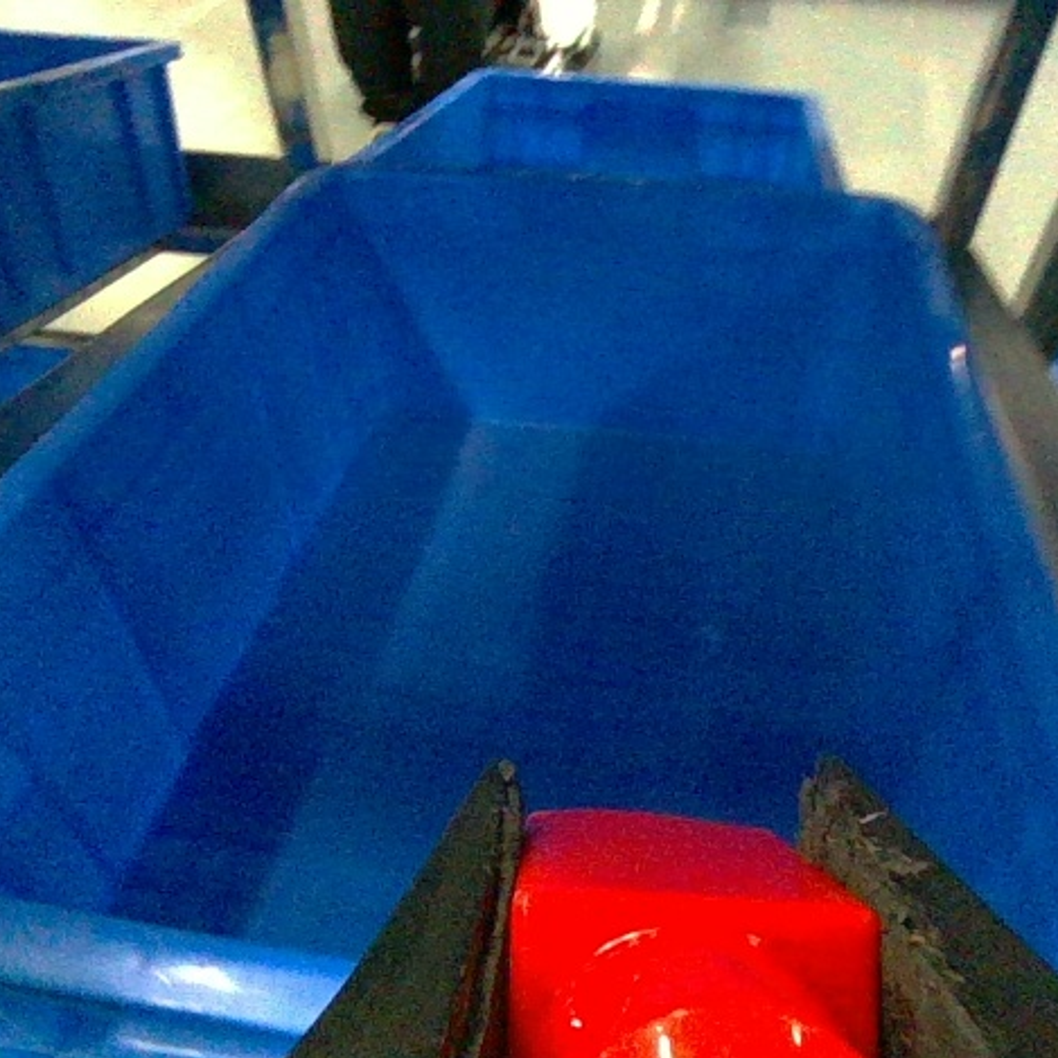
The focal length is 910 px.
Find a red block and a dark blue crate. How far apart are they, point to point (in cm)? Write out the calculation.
Red block: at (684, 953), depth ≈ 7.2 cm
Dark blue crate: at (508, 118), depth ≈ 88.2 cm
Offset in the image plane ≈ 47.2 cm
Depth offset = 88.2 - 7.2 = 81.0 cm
Total distance = √(offset in the image plane² + depth offset²) = √(47.2² + 81.0²) = 93.7 cm
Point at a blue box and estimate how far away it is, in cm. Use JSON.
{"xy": [630, 501], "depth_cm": 54.8}
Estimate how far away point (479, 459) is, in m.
0.577
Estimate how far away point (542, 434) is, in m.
0.596
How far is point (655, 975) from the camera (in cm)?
7.1
